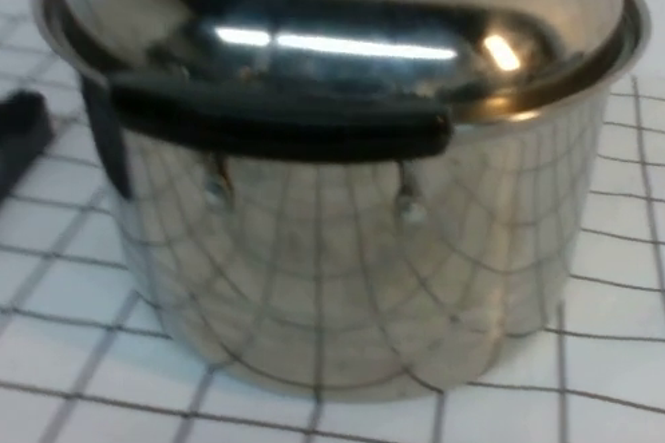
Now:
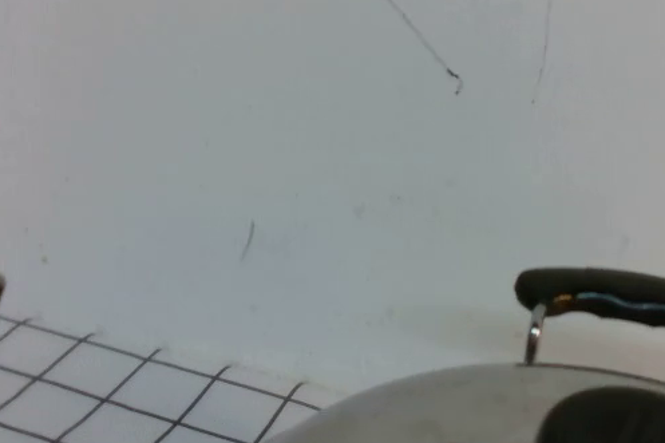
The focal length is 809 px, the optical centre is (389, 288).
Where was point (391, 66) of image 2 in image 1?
out of view
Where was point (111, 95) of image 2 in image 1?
out of view
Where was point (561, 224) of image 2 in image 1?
out of view
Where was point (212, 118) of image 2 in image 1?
out of view
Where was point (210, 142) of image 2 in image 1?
out of view
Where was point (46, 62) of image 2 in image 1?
out of view
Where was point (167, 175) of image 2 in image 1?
out of view
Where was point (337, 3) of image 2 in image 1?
out of view
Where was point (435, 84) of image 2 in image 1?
out of view
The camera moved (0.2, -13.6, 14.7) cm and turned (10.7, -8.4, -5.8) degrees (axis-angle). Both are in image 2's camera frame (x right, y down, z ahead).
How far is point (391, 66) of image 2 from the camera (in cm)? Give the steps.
Same point in image 1: out of view, so can't triangulate
Depth by eye ~ 35.0 cm
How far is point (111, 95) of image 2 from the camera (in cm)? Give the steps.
Same point in image 1: out of view, so can't triangulate
Depth by eye ~ 39.6 cm
